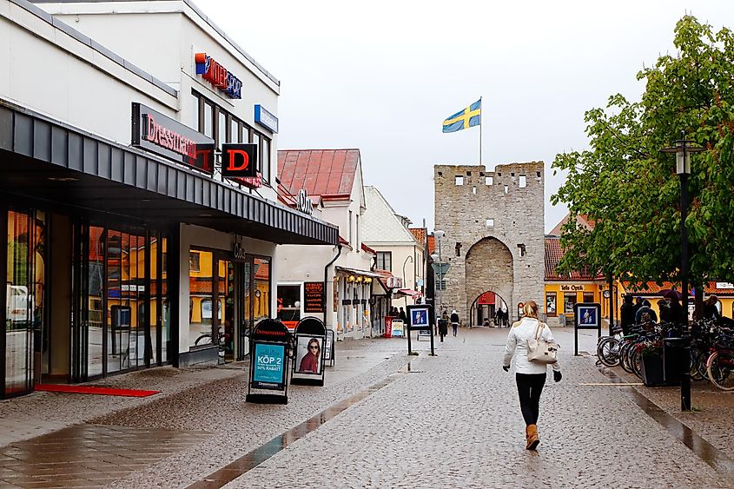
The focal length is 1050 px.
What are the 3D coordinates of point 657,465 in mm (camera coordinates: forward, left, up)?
(10344, -2863, -2170)

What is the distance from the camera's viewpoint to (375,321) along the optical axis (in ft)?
171

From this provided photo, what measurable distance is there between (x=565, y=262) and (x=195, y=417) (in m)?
25.0

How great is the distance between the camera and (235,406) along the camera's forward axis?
1529 cm

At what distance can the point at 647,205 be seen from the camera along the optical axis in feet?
68.8

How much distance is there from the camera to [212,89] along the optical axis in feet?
76.3

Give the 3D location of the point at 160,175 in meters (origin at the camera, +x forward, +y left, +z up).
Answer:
(15.45, 3.04, 1.02)

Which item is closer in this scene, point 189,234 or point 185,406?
point 185,406

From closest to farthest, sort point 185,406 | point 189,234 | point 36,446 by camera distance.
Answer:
point 36,446
point 185,406
point 189,234

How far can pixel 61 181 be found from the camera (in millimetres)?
14336

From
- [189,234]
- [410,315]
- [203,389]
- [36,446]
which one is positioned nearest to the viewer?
[36,446]

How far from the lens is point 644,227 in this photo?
2123cm

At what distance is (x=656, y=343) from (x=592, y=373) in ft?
13.0

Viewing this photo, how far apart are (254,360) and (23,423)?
3.86 meters

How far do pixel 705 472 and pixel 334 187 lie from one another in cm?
3414

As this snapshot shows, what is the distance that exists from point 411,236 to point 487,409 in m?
55.8

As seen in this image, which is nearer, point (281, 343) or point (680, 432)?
point (680, 432)

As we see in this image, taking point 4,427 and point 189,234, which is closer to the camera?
point 4,427

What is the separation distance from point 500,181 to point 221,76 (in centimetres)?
5562

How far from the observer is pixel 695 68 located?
20.3 metres

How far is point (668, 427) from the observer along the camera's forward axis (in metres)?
13.4

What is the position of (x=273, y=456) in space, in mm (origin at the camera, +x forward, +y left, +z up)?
(10812, 965, -2179)

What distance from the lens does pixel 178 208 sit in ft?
61.2
